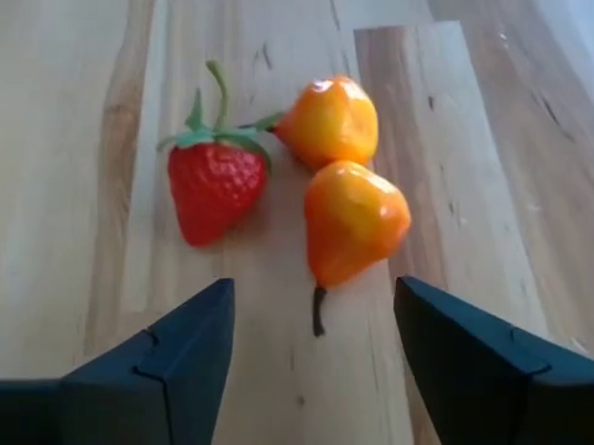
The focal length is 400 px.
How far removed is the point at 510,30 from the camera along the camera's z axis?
0.16 meters

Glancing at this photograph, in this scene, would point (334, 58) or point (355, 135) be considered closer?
point (355, 135)

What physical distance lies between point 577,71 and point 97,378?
185mm

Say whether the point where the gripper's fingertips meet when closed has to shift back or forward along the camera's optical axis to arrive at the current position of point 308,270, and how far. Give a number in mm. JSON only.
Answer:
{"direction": "forward", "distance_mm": 19}

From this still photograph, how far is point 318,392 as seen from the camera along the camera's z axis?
115mm

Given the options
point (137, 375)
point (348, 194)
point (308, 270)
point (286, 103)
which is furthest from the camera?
point (286, 103)

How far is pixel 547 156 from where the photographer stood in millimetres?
141

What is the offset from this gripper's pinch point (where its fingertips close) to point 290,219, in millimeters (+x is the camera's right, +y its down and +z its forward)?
(-9, -19, 26)

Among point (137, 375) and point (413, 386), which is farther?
point (413, 386)

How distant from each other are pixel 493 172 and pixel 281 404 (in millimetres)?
103

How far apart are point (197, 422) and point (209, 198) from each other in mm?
62

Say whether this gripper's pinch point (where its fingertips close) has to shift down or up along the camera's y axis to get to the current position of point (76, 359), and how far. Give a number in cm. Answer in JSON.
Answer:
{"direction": "down", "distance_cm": 2.4}

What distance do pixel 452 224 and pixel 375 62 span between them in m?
0.07

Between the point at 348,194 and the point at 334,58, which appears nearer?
the point at 348,194

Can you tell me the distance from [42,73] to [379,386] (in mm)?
181

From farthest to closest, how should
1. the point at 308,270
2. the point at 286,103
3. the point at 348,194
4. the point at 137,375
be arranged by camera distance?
the point at 286,103
the point at 308,270
the point at 348,194
the point at 137,375

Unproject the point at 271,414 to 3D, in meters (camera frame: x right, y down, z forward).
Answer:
(-0.007, 0.055, 0.113)

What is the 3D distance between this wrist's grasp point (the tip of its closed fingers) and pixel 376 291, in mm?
24

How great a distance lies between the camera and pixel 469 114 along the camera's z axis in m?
0.15

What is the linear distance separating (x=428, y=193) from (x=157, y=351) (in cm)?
10.4

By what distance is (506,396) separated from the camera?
6.3cm

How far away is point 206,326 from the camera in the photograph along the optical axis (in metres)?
0.08

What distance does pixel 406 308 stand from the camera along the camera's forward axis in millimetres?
98

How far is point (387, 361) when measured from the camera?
0.385ft

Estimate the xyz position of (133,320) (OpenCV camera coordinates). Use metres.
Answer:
(-0.052, 0.031, 0.125)

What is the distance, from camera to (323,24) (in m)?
0.17

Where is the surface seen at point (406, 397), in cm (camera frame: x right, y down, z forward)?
(3.1, 4.9, 11.4)
